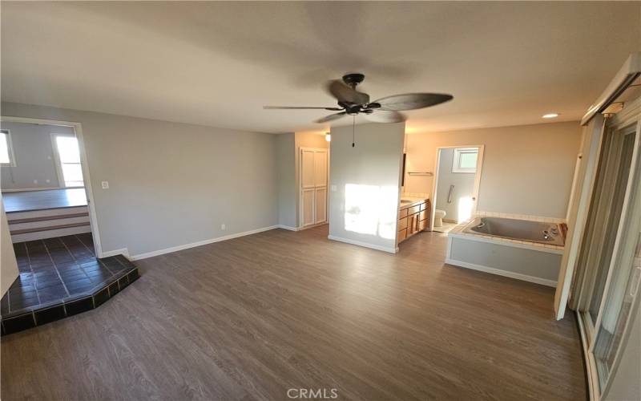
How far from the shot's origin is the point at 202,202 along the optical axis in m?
4.62

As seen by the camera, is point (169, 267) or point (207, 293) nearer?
point (207, 293)

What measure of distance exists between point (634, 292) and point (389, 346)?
165cm

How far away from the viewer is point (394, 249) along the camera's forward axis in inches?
169

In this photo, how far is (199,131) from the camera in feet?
14.5

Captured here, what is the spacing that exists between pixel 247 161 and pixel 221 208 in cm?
119

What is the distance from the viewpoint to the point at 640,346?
3.48 ft

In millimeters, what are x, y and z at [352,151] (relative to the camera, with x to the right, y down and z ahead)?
(640, -957, 4586)

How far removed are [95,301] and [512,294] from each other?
4.92 m

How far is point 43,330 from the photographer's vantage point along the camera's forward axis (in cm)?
225

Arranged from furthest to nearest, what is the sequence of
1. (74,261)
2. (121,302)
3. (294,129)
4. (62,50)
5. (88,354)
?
(294,129)
(74,261)
(121,302)
(88,354)
(62,50)

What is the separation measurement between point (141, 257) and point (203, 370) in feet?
9.87

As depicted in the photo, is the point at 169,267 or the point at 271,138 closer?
the point at 169,267

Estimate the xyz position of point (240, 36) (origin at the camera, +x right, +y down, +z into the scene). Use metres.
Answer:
(-0.47, -0.97, 1.37)

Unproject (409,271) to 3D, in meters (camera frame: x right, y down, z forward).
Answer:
(1.35, 1.08, 3.55)

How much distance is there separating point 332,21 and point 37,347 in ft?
11.4

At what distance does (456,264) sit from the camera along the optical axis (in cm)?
376

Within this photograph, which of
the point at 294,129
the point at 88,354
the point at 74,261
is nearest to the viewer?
the point at 88,354

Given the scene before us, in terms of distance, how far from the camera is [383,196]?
4.33 m

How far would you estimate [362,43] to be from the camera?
1.42 meters

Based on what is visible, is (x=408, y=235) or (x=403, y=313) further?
(x=408, y=235)

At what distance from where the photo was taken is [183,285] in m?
3.08

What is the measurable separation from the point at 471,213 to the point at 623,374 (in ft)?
13.6
